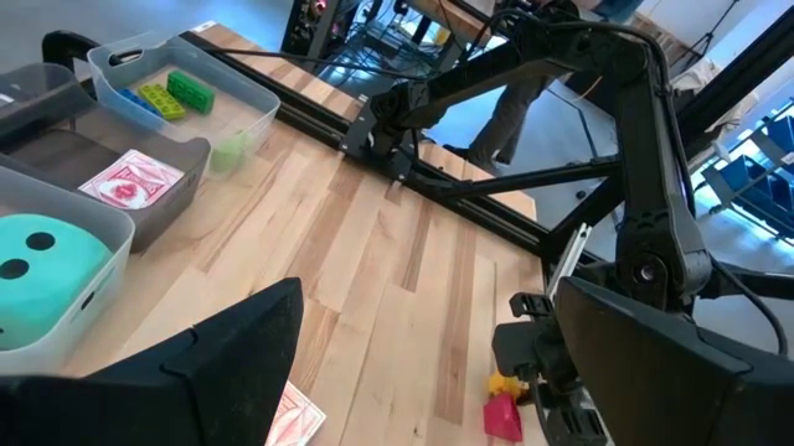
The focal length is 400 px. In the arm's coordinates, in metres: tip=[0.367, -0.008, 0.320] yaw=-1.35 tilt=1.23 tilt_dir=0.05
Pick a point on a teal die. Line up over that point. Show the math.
Teal die: at (53, 255)
Going straight down, the gripper lands: below the picture
Gap right in the picture ≈ -0.193 m
Gap up in the picture ≈ 0.142 m
Picture right, in the arm's axes = (cos(yaw), sin(yaw)) = (cos(-1.35), sin(-1.35)) = (0.219, -0.976)
Picture up, in the arm's axes = (-sin(yaw), cos(yaw)) = (0.976, 0.219)
Move = gap right × picture right + gap up × picture up = -0.193 × (0.219, -0.976) + 0.142 × (0.976, 0.219) = (0.096, 0.219) m
New position = tip + move = (0.367, -0.008) + (0.096, 0.219) = (0.463, 0.211) m
Distance to move = √(0.096² + 0.219²) = 0.239 m
Lined up already (within 0.02 m)? 0.239 ≥ 0.02, so no
